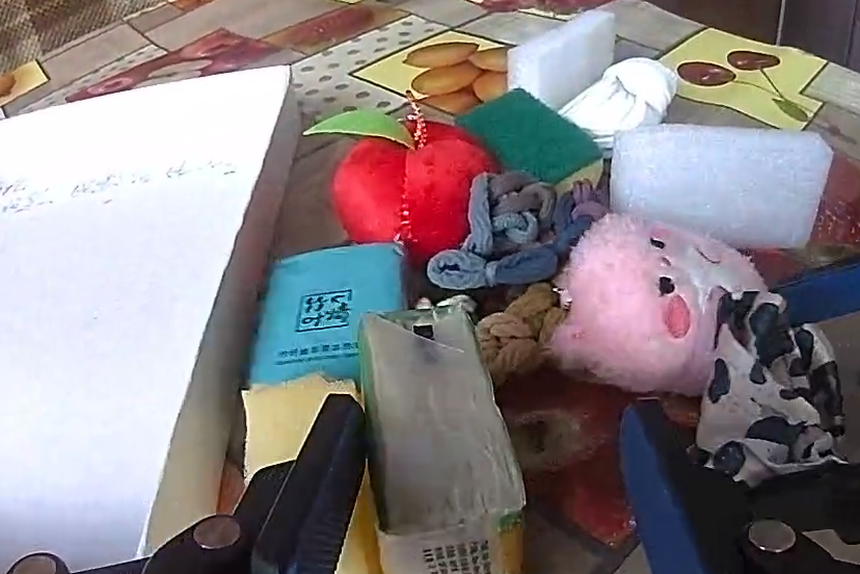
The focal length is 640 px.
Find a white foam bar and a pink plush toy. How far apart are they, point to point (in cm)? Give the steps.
White foam bar: pixel (749, 188), depth ≈ 24.0 cm
Pink plush toy: pixel (640, 287), depth ≈ 18.5 cm
Offset across the image ≈ 7.0 cm
Depth offset = 24.0 - 18.5 = 5.5 cm
Total distance = sqrt(offset across the image^2 + depth offset^2) = sqrt(7.0^2 + 5.5^2) = 8.9 cm
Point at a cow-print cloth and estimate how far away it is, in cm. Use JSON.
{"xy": [772, 409], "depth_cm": 15.6}
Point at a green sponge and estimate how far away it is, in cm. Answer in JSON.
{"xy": [536, 141], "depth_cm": 27.7}
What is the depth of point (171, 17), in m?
0.579
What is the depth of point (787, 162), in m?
0.233
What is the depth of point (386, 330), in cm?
13.6
